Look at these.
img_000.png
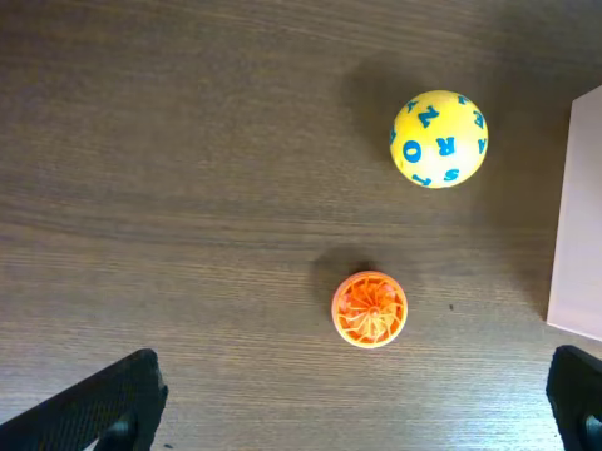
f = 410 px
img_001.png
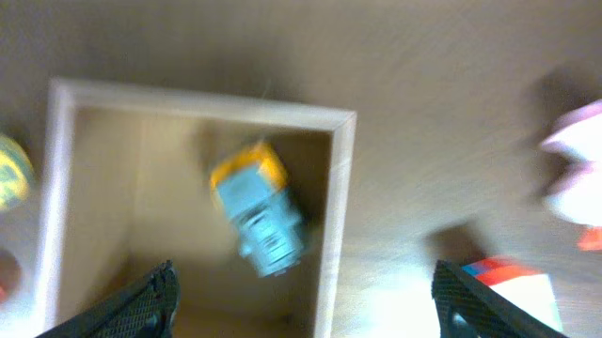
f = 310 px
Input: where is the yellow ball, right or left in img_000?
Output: right
